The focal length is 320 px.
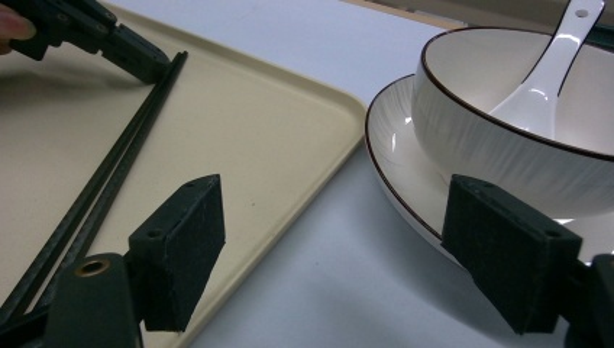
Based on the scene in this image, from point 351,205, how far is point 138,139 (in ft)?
0.449

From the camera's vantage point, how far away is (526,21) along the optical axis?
1085 millimetres

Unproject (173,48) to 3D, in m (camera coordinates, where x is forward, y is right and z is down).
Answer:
(0.288, -0.123, -0.115)

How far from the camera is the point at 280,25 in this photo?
34.6 centimetres

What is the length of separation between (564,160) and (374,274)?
0.085 meters

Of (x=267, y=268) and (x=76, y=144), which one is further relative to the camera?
(x=76, y=144)

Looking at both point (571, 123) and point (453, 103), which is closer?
point (453, 103)

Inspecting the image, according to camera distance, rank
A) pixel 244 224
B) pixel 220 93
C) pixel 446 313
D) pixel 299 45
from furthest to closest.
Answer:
1. pixel 299 45
2. pixel 220 93
3. pixel 244 224
4. pixel 446 313

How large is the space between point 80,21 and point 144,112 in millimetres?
65

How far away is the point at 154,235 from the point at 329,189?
12.2cm

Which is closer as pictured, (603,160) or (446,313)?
(603,160)

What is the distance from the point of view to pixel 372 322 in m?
0.129

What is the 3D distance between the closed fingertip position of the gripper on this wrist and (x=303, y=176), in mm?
71

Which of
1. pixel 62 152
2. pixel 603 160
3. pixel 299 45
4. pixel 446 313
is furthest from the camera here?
pixel 299 45

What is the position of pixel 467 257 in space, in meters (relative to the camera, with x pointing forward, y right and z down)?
(0.085, 0.044, 0.023)

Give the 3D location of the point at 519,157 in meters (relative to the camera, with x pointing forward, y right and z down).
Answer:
(0.111, 0.076, -0.006)

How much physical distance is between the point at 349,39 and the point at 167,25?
182 millimetres

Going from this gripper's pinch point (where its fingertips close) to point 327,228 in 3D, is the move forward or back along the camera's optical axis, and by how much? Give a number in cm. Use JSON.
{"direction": "forward", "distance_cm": 4.9}

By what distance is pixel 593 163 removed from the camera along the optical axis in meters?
0.102

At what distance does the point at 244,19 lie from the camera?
35.4 centimetres

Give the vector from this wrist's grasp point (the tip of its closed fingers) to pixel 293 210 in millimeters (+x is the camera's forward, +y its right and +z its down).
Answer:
(39, -15, 11)

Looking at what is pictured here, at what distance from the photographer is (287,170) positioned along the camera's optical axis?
0.185 metres

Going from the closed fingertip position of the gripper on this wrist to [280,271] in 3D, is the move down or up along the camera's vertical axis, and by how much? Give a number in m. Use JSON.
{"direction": "down", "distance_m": 0.038}

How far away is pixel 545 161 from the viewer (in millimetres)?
107

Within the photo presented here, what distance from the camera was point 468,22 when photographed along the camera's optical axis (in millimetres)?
1199

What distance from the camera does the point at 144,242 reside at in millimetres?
63

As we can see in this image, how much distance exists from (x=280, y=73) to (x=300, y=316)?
0.617ft
